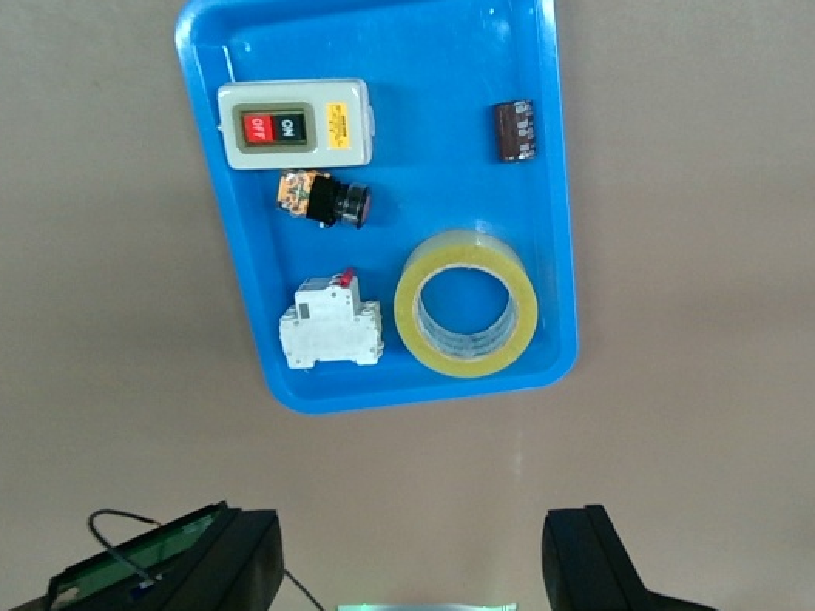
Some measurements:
Can the hand, opened 20 centimeters, get around the tape?
yes

Report the depth value at the tape. [centimeters] Tell me briefly.
48.6 centimeters.

Quick check: how far is the blue tray near (x=448, y=36) from the tape near (x=454, y=354) in centimeters? Tell me briefly.
It comes to 24.2 centimeters.

